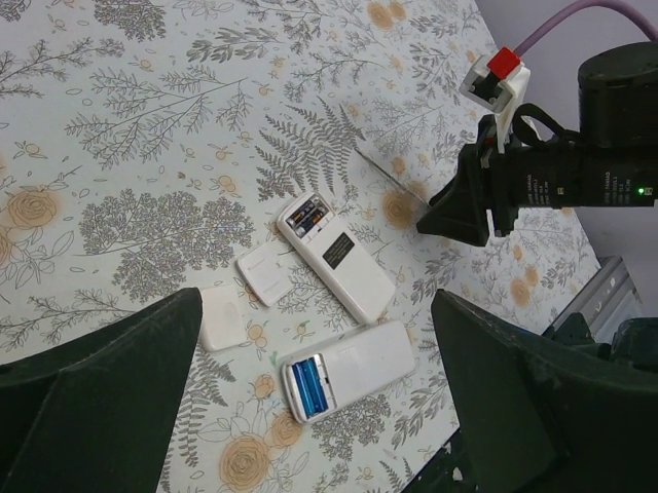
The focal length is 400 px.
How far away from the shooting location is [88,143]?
0.300 meters

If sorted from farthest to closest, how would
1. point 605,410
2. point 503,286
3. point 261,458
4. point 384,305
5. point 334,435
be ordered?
point 503,286
point 384,305
point 334,435
point 261,458
point 605,410

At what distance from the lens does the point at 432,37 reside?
1.852 ft

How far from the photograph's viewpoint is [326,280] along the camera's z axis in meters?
0.368

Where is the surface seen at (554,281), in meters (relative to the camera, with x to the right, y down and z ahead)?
(0.337, 0.046, 0.578)

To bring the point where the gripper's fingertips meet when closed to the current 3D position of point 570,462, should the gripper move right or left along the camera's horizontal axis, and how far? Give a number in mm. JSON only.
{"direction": "right", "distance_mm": 45}

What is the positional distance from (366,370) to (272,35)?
0.347 m

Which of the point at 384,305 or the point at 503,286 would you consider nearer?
the point at 384,305

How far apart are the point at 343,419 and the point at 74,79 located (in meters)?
0.354

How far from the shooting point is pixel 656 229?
25.10 inches

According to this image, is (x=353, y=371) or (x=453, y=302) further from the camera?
(x=353, y=371)

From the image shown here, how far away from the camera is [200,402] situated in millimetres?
298

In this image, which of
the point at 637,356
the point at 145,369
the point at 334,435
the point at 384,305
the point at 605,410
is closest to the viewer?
the point at 605,410

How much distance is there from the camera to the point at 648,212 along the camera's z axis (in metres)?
0.633

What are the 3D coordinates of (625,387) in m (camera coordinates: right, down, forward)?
(0.047, 0.021, 0.061)

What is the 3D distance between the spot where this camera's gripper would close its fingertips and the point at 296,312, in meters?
0.211

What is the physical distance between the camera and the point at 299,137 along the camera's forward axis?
0.403 m

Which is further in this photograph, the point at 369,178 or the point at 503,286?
the point at 503,286

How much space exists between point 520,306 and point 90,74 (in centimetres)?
53.2

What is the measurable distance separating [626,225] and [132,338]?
0.796 m

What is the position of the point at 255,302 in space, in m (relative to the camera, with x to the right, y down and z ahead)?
(-0.055, 0.044, 0.339)

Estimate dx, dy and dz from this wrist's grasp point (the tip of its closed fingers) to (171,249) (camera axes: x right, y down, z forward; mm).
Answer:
(-115, -19, 164)

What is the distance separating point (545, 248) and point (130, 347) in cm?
61.8

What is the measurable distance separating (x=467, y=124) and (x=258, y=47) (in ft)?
1.011

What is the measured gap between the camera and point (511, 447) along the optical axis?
89 mm

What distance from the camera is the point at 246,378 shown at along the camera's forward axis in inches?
12.60

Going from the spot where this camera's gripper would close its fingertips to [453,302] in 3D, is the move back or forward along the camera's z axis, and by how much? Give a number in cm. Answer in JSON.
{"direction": "back", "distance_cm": 2.1}
